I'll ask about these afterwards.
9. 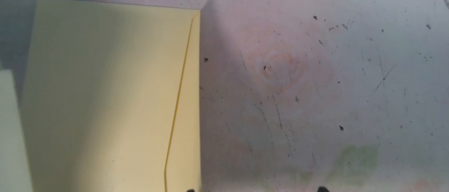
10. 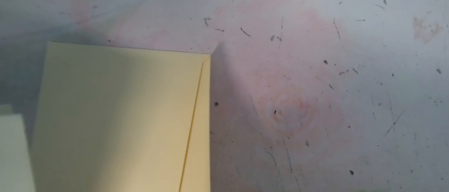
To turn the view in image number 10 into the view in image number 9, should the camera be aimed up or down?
down

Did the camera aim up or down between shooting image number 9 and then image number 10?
up

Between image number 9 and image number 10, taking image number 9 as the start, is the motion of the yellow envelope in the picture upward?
no

